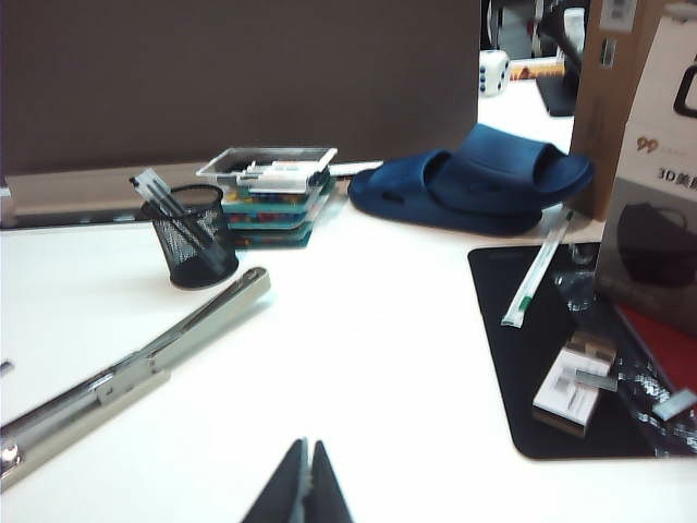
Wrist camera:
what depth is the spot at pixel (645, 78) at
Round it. 38 cm.
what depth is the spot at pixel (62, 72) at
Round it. 76 cm.
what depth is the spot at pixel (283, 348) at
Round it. 48 cm.
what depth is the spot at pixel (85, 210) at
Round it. 82 cm.
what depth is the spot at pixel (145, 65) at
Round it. 75 cm.
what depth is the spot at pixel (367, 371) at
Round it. 44 cm.
